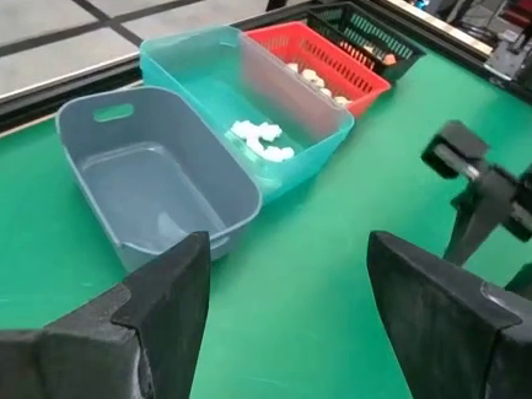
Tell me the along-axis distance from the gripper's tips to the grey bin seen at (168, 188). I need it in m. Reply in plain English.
Along where the gripper points, the separation between its tips and the grey bin seen at (168, 188) is 0.221 meters.
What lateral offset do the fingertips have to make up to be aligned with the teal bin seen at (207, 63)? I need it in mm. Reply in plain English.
The arm's lateral step to align the jaws with the teal bin seen at (207, 63) is 64 millimeters left.
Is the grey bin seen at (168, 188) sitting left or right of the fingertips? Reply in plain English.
The side of the gripper that the grey bin seen at (168, 188) is on is the left.
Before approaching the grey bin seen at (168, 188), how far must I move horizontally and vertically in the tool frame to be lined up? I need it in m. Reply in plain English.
Aligning the claw with the grey bin seen at (168, 188) in gripper coordinates takes 0.083 meters left and 0.066 meters down.
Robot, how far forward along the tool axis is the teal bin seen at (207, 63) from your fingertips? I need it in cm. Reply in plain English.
The teal bin seen at (207, 63) lies ahead of the gripper tips, along the gripper axis, by 36.8 centimeters.
